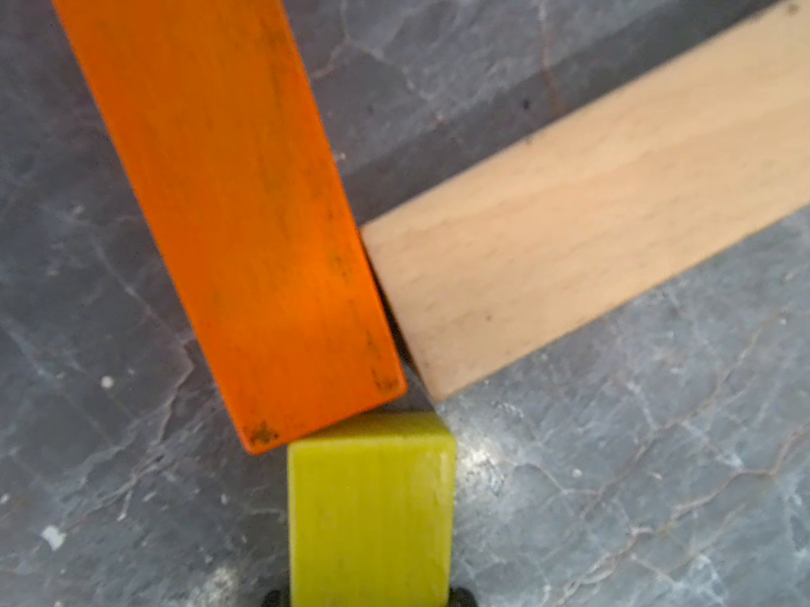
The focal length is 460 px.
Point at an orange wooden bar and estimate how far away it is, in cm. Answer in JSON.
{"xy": [176, 27], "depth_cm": 6.3}
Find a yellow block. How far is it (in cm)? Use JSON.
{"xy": [375, 468], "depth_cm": 7.7}
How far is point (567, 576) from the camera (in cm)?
10.3
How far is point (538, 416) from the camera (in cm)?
9.4
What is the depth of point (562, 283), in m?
0.075
